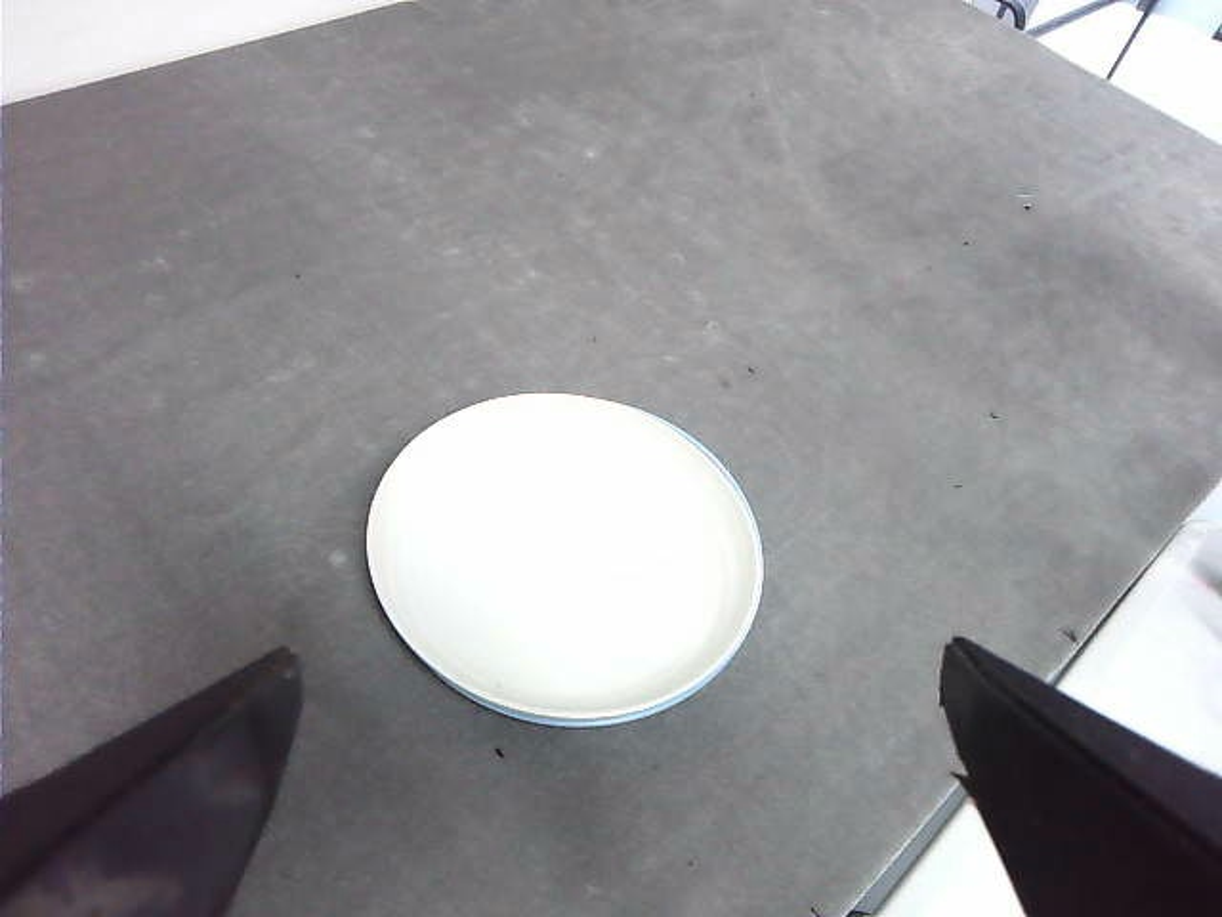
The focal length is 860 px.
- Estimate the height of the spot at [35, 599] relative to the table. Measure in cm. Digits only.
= 0.0
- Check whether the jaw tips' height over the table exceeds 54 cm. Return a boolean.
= False.
